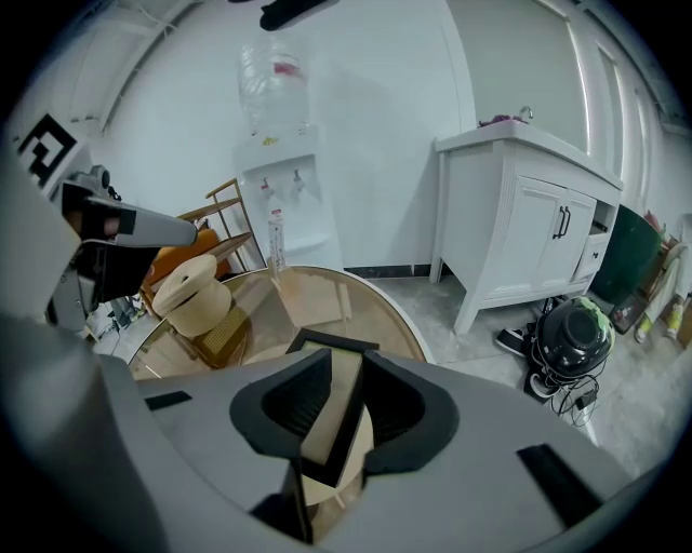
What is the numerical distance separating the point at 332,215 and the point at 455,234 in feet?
1.864

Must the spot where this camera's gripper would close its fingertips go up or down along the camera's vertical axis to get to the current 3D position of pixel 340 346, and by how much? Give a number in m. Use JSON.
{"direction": "down", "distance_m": 0.040}

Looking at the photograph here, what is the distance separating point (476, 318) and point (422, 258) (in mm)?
457

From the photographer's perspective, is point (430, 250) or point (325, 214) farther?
point (430, 250)

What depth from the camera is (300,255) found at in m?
0.584

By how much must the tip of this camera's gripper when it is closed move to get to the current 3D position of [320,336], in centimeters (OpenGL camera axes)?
(-2.9, -3.4, -9.7)

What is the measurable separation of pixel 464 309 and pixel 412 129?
86.0 cm

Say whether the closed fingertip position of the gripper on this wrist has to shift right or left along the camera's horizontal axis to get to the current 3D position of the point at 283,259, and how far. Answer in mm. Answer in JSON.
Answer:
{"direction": "left", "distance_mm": 111}

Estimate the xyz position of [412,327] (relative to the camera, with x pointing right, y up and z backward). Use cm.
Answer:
(8.7, -7.8, -20.5)

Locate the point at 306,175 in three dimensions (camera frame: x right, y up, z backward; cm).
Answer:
(-13.4, 30.7, -47.8)

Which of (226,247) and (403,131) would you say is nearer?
(403,131)

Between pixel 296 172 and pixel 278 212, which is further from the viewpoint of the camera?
pixel 278 212

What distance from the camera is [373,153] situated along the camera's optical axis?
0.704 metres

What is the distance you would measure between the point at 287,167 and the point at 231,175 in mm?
729

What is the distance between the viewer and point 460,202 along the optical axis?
59.4cm

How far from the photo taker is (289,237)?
584 mm

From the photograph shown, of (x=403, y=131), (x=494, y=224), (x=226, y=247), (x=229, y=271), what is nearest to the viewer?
(x=494, y=224)

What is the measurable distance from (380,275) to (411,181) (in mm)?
595

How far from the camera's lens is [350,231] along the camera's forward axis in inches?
36.71

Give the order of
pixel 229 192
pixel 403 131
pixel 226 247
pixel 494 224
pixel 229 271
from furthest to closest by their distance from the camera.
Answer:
pixel 229 271 > pixel 229 192 > pixel 226 247 > pixel 403 131 > pixel 494 224

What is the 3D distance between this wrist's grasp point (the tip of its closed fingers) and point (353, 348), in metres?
0.089

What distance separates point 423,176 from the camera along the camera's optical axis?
72.5cm

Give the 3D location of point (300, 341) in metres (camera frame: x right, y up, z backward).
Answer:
(-0.063, -0.095, -0.201)

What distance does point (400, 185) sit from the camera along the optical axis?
2.509ft

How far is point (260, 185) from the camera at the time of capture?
463 millimetres

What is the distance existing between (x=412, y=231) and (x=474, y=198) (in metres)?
0.413

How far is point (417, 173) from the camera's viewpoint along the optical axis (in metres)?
0.721
